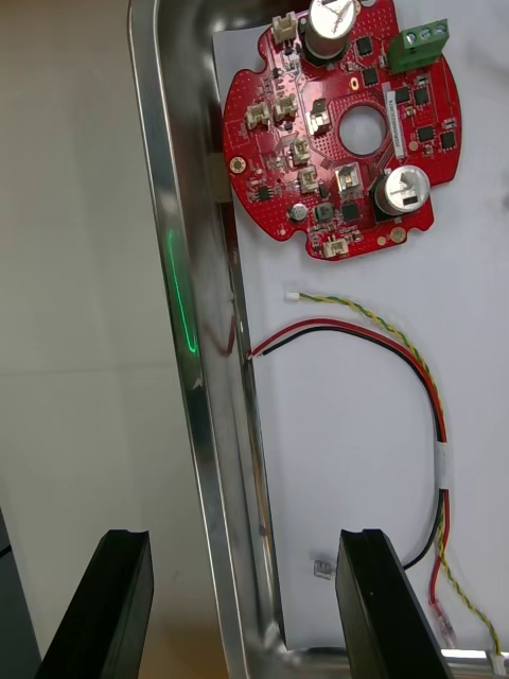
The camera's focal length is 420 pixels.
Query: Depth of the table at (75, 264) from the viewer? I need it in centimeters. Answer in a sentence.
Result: From the lens, the table at (75, 264) is about 19.9 cm away.
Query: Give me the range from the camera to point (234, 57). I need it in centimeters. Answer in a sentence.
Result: From where the picture was taken, point (234, 57) is about 16.4 cm away.
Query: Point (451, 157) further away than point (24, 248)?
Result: no
